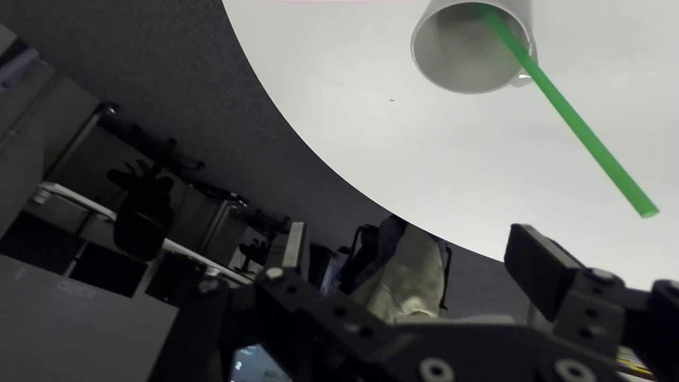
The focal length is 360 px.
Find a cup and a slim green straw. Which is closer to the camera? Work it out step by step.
Cup: pixel (463, 57), depth ≈ 32.0 cm
Slim green straw: pixel (618, 175), depth ≈ 19.3 cm
Compare the depths: 19.3 < 32.0
Closer to the camera: slim green straw
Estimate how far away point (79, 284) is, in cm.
327.4
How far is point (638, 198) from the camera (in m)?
0.18
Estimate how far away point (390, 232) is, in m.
1.83
